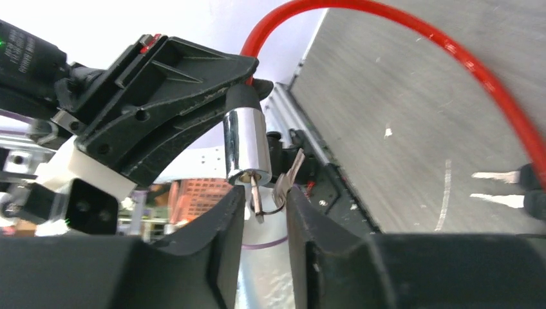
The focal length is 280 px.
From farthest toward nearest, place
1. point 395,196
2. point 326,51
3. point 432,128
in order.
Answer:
point 326,51 > point 395,196 > point 432,128

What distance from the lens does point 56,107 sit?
0.22 meters

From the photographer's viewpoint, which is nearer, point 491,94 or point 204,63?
point 204,63

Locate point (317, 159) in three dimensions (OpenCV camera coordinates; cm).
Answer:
(8.9, 0.3, 52.4)

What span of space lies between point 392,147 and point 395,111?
1.96 inches

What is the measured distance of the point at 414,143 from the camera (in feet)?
1.15

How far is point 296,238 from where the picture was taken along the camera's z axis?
3.55 inches

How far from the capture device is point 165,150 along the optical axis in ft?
0.65

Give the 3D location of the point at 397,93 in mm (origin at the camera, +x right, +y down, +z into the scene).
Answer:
(177, -89, 384)

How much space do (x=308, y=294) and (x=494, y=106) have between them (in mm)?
311

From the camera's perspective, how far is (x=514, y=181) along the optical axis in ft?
0.82

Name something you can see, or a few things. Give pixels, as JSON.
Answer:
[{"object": "small silver key", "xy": [255, 201]}]

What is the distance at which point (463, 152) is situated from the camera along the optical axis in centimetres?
29.4

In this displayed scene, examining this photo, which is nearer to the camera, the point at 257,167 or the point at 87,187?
the point at 257,167

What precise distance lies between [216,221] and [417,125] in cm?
33.4

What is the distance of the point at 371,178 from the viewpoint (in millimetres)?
407

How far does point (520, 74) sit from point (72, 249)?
354 mm

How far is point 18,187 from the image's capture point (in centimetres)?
17.5
